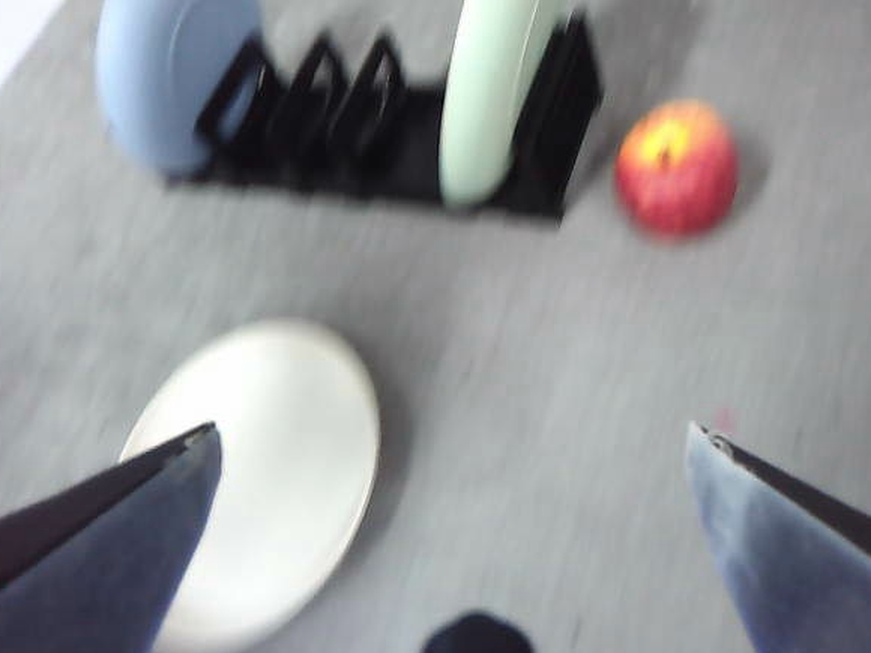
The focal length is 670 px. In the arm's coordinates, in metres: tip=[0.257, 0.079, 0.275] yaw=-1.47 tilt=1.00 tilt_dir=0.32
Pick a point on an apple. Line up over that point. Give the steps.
Apple: pixel (676, 165)
Spot straight below the gripper: (628, 638)
Gap right in the picture ~ 0.065 m
Gap up in the picture ~ 0.235 m
Picture right, in the arm's axes = (cos(yaw), sin(yaw)) = (cos(-1.47), sin(-1.47)) = (0.101, -0.995)
Picture up, in the arm's axes = (-sin(yaw), cos(yaw)) = (0.995, 0.101)
Move = gap right * picture right + gap up * picture up = 0.065 * (0.101, -0.995) + 0.235 * (0.995, 0.101) = (0.240, -0.041) m
New position = tip + move = (0.257, 0.079) + (0.240, -0.041) = (0.497, 0.038) m
Length of the move = sqrt(0.240**2 + (-0.041)**2) = 0.243 m
Lined up already (within 0.02 m)? 0.243 >= 0.02, so no
